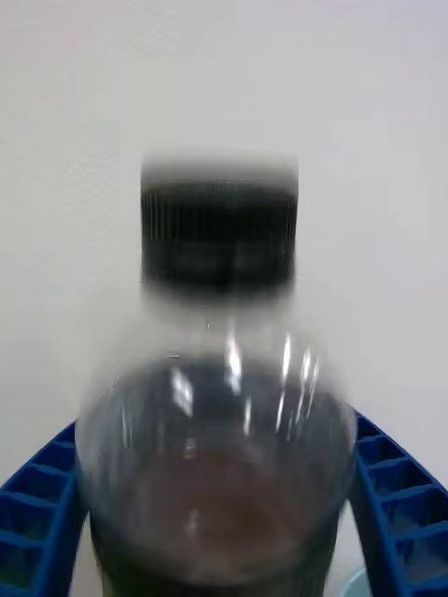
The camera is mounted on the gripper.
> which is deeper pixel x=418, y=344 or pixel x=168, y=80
pixel x=418, y=344
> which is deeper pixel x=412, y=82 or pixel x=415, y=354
pixel x=415, y=354
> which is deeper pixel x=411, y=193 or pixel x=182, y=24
pixel x=411, y=193
